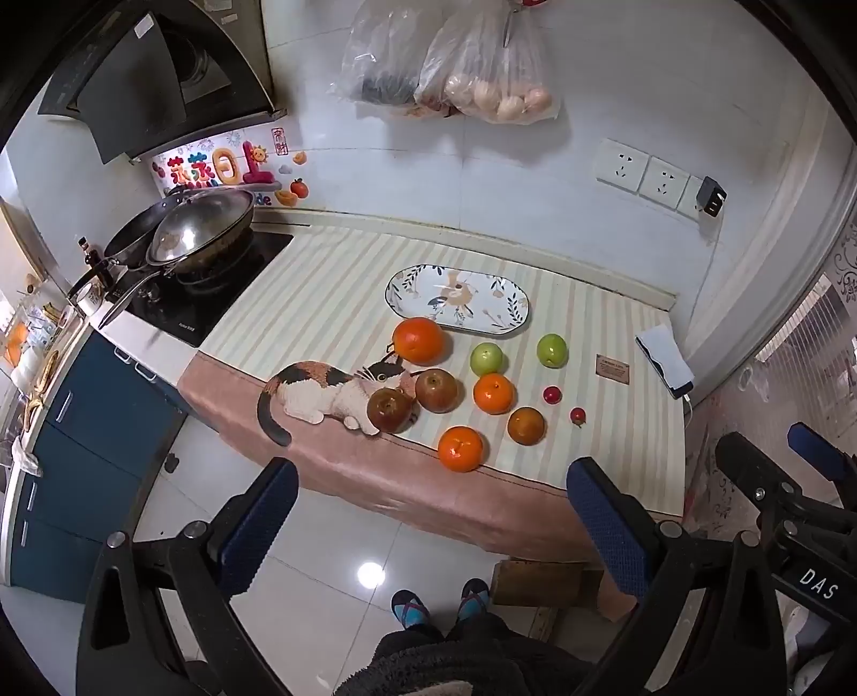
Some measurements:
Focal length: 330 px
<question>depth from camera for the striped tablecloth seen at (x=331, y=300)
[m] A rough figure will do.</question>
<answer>Maybe 0.65 m.</answer>
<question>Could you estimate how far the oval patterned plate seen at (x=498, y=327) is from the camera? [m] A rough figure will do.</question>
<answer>The oval patterned plate seen at (x=498, y=327) sits about 0.60 m away.</answer>
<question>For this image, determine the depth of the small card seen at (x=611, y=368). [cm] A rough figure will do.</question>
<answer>About 56 cm.</answer>
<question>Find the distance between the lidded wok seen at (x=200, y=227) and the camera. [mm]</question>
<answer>560 mm, roughly.</answer>
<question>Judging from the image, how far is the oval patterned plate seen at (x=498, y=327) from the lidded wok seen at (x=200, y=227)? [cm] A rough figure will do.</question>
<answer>Close to 69 cm.</answer>
